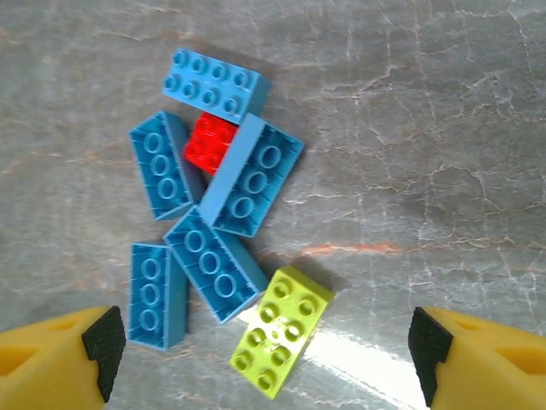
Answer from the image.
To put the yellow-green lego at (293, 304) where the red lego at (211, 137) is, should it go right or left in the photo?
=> left
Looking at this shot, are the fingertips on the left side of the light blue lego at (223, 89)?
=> no
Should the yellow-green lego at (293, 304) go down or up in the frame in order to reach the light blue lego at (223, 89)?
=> up
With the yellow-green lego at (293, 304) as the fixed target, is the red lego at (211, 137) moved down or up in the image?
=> down
